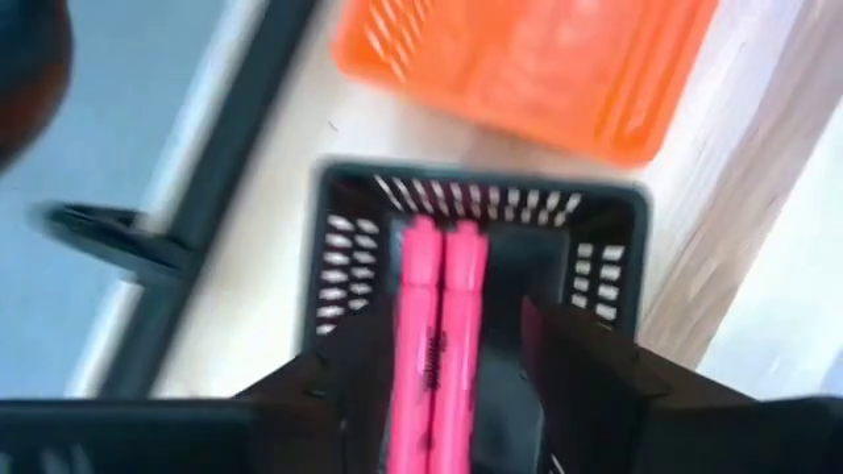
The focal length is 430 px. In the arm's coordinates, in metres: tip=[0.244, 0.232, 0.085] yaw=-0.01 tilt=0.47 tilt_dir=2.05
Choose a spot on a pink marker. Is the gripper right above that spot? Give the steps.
Pink marker: pixel (466, 244)
Where the gripper would land: (491, 295)
Gap right in the picture ≈ -0.008 m
Gap up in the picture ≈ 0.022 m
Picture right, in the arm's axes = (cos(yaw), sin(yaw)) = (cos(-0.01), sin(-0.01)) = (1.000, -0.010)
Picture up, in the arm's axes = (-sin(yaw), cos(yaw)) = (0.010, 1.000)
Move = gap right × picture right + gap up × picture up = -0.008 × (1.000, -0.010) + 0.022 × (0.010, 1.000) = (-0.008, 0.022) m
New position = tip + move = (0.244, 0.232) + (-0.008, 0.022) = (0.236, 0.254) m
Length of the move = √((-0.008)² + 0.022²) = 0.023 m
Lined up (within 0.02 m)? 0.023 ≥ 0.02, so no
